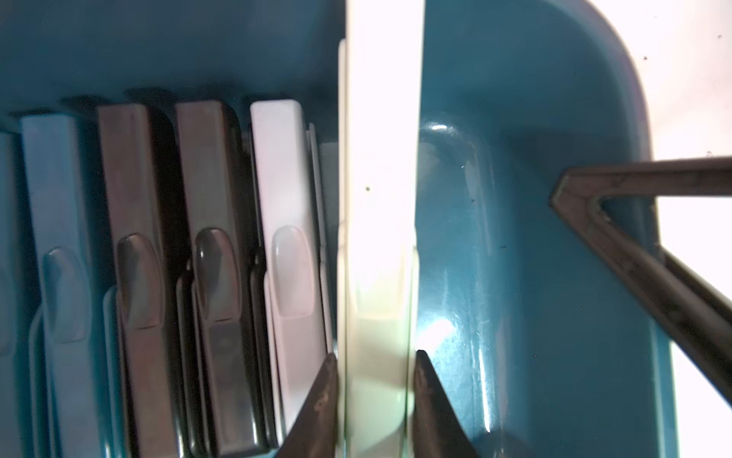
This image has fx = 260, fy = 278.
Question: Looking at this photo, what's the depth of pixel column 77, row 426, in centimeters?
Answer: Around 9.7 centimeters.

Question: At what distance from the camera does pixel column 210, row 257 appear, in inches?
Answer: Around 4.0 inches.

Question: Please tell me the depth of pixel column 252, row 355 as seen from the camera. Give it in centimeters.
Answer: Around 10.4 centimeters.

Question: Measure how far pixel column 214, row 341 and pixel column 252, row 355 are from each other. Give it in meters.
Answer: Around 0.016 meters.

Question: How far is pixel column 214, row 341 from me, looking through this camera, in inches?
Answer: Around 4.0 inches.

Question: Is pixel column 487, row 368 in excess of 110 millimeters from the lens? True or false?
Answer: True.

